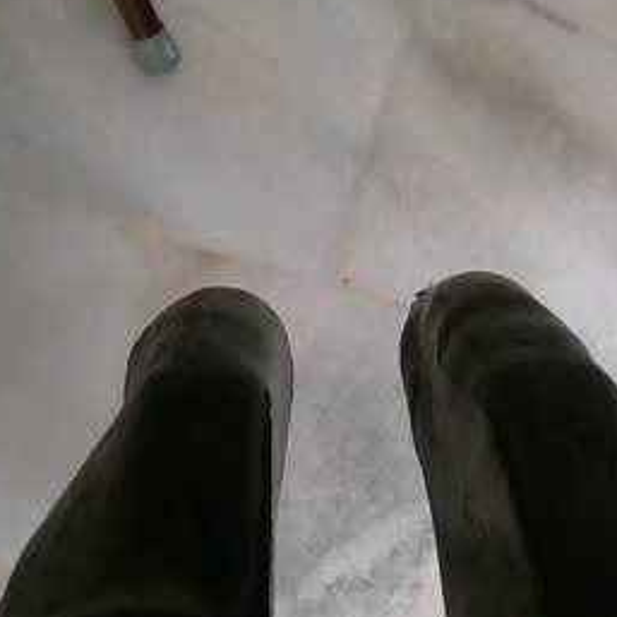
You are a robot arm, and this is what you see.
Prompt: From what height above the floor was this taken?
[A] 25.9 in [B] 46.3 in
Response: [A]

